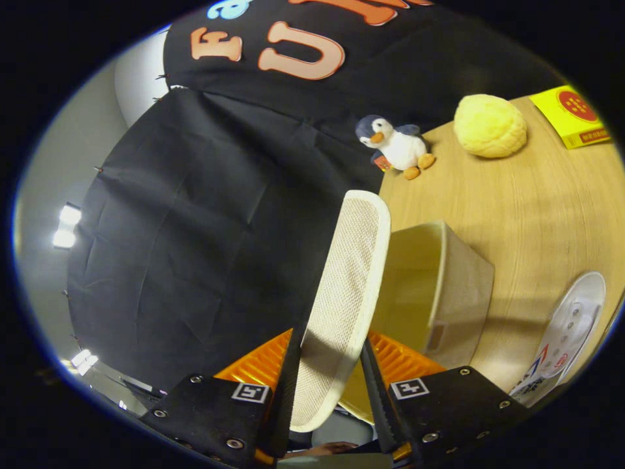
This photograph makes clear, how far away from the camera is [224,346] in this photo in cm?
75.8

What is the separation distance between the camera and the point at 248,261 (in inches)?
33.27

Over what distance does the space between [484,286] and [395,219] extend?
367 mm

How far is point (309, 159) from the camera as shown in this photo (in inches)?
36.73

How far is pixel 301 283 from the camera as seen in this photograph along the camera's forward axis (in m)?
0.902

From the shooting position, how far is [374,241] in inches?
5.11

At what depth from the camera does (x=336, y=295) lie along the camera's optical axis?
0.131 meters

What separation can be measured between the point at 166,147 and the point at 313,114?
0.726m

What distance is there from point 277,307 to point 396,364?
33.29 inches

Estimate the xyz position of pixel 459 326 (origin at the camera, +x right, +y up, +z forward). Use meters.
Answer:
(0.162, -0.116, 0.176)

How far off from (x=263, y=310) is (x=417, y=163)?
0.834 metres

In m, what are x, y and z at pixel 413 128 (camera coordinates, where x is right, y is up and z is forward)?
(0.246, 0.309, 0.432)

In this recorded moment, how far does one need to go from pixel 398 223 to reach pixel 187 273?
31.73 inches

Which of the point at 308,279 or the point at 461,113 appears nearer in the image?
the point at 461,113

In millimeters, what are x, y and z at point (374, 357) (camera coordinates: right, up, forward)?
(32, -76, 93)

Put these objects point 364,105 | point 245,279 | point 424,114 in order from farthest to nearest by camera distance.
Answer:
1. point 245,279
2. point 364,105
3. point 424,114

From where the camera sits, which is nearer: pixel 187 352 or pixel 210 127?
pixel 187 352

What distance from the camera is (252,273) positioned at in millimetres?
843

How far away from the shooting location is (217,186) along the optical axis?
838 mm

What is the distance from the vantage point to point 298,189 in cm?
94.1

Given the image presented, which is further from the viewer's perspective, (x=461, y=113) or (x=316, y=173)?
(x=316, y=173)

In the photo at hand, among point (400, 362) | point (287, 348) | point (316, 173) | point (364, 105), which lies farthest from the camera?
point (316, 173)

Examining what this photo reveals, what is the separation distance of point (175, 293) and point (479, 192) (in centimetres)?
106.0
